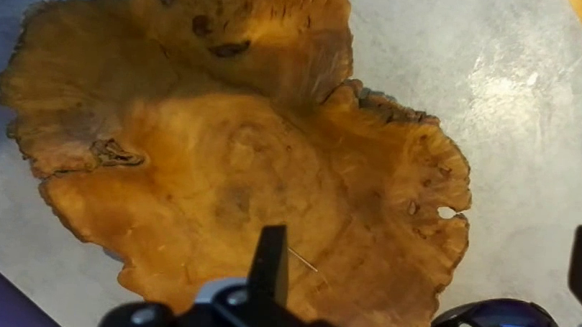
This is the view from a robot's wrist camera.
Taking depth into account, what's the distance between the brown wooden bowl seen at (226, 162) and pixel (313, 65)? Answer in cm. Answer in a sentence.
From the brown wooden bowl seen at (226, 162) to pixel (313, 65) it is 9.4 cm.
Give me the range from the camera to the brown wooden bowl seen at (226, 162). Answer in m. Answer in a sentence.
In camera coordinates, the brown wooden bowl seen at (226, 162) has a depth of 0.373 m.
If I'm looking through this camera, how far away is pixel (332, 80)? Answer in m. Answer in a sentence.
Seen from the camera, pixel (332, 80) lies at a depth of 0.320 m.
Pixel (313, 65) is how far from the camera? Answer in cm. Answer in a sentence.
Measured from the camera, pixel (313, 65) is 33.1 cm away.
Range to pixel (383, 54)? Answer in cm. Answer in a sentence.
The distance between the lens and pixel (383, 54) is 36.2 cm.
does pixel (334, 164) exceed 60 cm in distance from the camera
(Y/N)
N.
